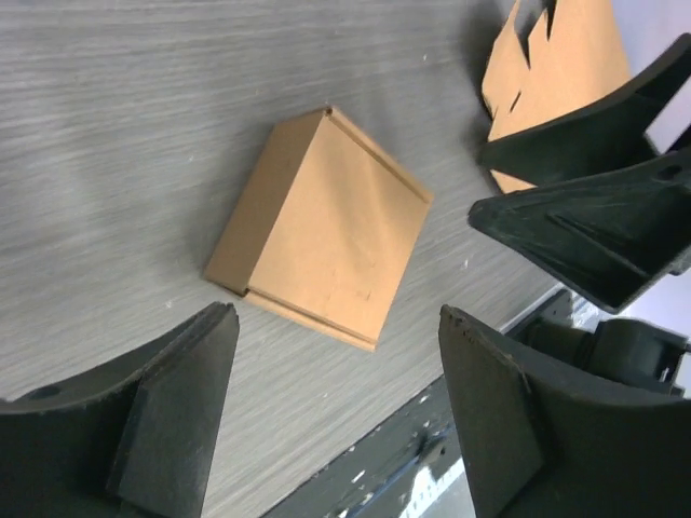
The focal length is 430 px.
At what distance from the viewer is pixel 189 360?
9.9 centimetres

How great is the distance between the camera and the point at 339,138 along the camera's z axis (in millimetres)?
233

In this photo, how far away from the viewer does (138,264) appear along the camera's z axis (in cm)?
23.4

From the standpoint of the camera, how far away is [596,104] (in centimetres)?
24.0

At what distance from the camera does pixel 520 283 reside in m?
0.49

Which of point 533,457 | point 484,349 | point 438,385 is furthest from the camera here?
point 438,385

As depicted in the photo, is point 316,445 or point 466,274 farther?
point 466,274

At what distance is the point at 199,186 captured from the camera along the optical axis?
249 millimetres

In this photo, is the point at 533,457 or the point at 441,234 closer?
the point at 533,457

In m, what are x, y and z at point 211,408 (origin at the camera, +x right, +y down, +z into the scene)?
(-0.037, 0.040, 0.116)

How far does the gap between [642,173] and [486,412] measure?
0.429 feet

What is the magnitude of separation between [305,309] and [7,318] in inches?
5.64

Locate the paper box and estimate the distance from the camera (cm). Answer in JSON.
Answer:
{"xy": [325, 227], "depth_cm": 23.5}

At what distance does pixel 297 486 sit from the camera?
323mm

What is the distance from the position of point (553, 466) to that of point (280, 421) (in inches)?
10.44

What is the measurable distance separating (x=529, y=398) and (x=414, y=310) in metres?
0.31

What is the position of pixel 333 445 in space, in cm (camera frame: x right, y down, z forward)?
(-1.1, 14.8, 34.1)

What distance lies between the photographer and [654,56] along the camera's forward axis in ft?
1.87
